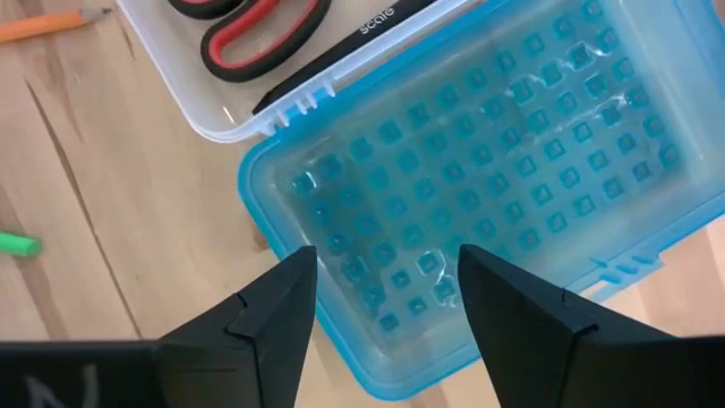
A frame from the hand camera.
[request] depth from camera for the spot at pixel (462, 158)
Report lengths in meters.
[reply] 0.188m
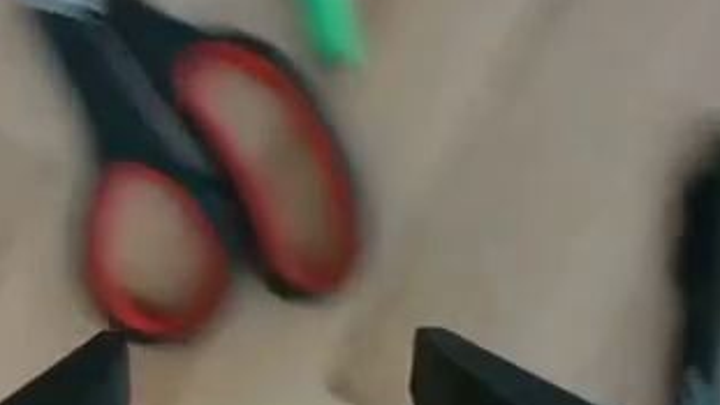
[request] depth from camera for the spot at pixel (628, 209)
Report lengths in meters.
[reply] 0.211m
